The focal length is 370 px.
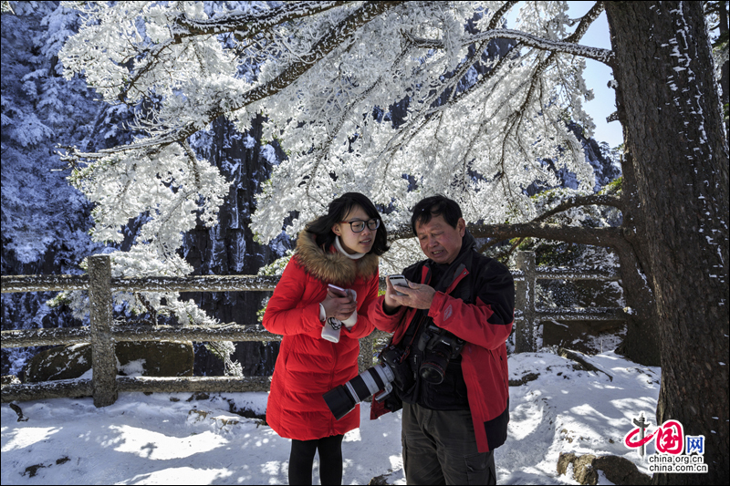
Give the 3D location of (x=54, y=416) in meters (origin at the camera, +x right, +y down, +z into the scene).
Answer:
(-2.70, 1.51, 3.25)

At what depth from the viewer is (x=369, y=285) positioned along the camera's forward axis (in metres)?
2.01

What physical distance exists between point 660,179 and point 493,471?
176cm

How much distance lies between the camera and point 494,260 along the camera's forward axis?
1601 mm

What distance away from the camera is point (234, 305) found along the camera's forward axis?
71.7ft

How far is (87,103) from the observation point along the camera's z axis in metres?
20.5

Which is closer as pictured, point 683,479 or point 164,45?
point 683,479

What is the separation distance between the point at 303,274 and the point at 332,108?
290cm

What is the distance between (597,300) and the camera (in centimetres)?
638

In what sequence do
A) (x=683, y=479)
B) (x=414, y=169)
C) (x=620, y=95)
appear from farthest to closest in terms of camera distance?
1. (x=414, y=169)
2. (x=620, y=95)
3. (x=683, y=479)

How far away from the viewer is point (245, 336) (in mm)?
3744

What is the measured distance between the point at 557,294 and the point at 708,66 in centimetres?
558

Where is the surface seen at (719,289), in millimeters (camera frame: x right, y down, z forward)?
(1803, 237, 1903)

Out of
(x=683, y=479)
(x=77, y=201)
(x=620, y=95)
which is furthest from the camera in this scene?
(x=77, y=201)

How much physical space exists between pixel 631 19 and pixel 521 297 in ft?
10.1

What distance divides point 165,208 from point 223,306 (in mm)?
17436

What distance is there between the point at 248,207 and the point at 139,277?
62.7 feet

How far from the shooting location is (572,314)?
4.69 m

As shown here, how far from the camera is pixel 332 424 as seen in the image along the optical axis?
185 cm

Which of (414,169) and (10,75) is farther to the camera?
(10,75)

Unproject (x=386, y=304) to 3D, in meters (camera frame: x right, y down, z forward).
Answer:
(0.09, 0.27, 1.65)

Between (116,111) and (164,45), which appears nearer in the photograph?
(164,45)

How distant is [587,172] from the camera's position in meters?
5.12
